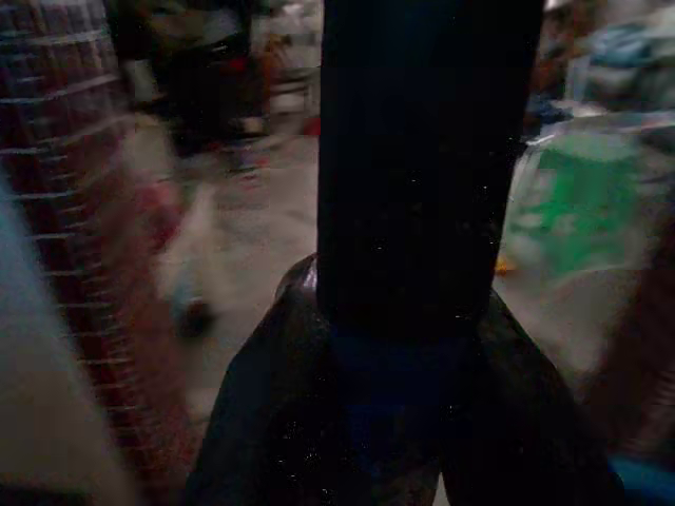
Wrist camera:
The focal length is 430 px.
Need the closer of point (x=58, y=97) and point (x=154, y=440) to the camera. point (x=58, y=97)
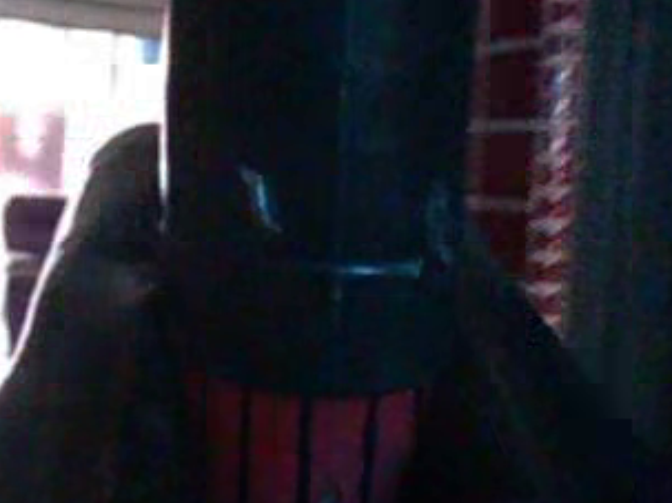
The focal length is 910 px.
Need the closer of point (x=511, y=326) and point (x=644, y=52) to the camera. point (x=511, y=326)
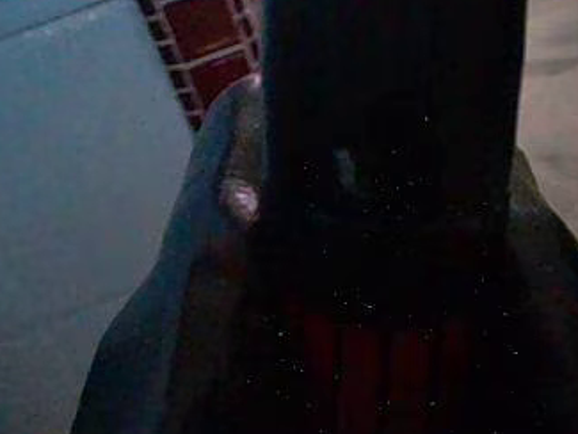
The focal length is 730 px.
Need the closer of point (x=539, y=305) and point (x=128, y=182) to the camera. point (x=539, y=305)
